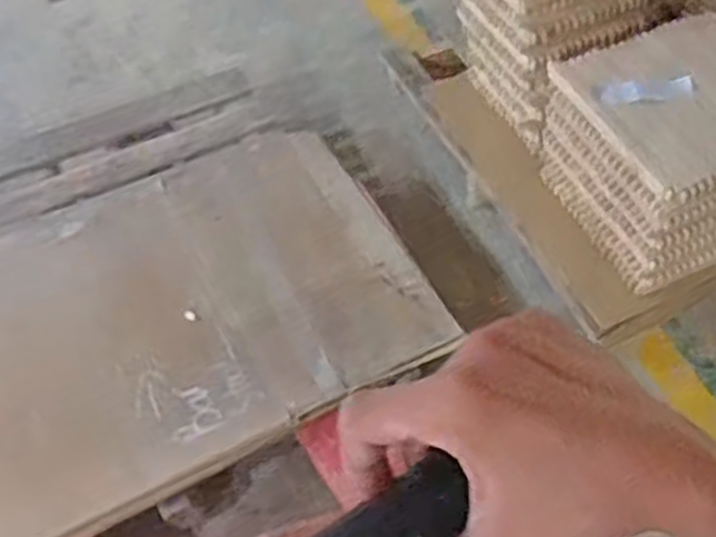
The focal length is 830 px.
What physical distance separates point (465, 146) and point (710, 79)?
0.646 meters

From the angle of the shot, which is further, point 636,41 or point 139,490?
point 636,41

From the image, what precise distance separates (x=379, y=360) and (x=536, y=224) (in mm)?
567

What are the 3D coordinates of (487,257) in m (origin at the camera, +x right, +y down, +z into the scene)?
(0.323, -0.028, 2.068)

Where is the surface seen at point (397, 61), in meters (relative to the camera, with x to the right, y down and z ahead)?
(0.120, -0.550, 2.359)

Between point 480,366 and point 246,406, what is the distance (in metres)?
1.374

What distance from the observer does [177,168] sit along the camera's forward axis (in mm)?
2099

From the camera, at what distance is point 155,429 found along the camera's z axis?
1.616 metres

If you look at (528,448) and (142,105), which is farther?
(142,105)

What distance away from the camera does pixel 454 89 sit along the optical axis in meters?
2.235

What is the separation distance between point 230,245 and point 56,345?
38.5cm

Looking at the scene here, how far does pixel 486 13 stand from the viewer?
1992mm

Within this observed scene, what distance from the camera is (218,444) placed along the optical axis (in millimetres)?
1572

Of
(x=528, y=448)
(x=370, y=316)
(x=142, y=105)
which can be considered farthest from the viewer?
(x=142, y=105)

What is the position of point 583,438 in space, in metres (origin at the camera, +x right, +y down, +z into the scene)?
(0.074, 0.056, 0.266)

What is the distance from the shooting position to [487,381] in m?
0.265

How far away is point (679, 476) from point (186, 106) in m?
2.118

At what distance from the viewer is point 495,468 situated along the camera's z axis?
266 mm

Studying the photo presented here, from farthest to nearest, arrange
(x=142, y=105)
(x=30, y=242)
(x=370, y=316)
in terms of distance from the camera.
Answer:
(x=142, y=105) > (x=30, y=242) > (x=370, y=316)

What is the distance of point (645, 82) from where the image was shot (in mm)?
1679

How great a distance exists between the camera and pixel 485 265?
2072mm

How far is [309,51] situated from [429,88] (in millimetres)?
448

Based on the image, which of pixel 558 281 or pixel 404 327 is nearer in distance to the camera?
pixel 404 327
